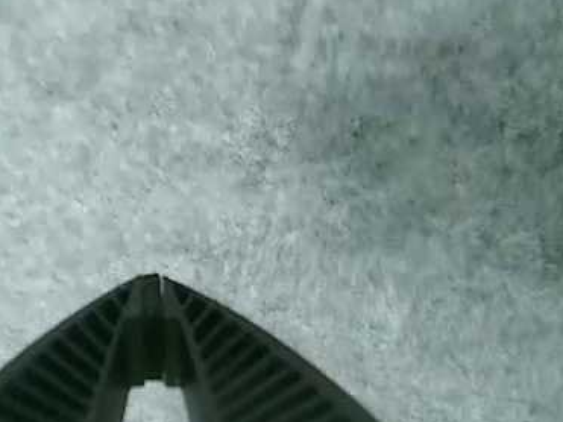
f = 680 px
3D dist pixel column 14, row 128 to pixel column 79, row 151 (centimeters) = 2.1
depth reading for pixel column 395, row 219 (centimeters) = 19.7
pixel column 14, row 128 range from camera (centimeters) = 19.5
lens-to-pixel column 82, row 41 distance (centimeters) = 19.2
